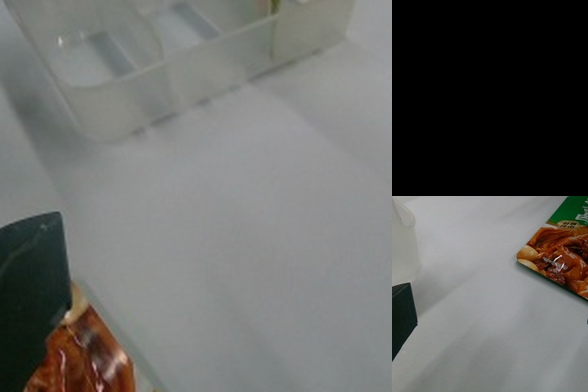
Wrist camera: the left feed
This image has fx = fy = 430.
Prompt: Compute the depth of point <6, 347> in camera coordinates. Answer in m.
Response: 0.069 m

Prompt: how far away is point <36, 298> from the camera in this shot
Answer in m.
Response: 0.077 m

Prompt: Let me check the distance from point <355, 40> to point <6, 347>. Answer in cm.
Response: 33.1 cm

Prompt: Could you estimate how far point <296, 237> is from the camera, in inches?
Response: 8.9 in

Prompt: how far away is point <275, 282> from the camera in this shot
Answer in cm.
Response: 21.2 cm

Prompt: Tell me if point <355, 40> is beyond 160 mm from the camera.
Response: yes

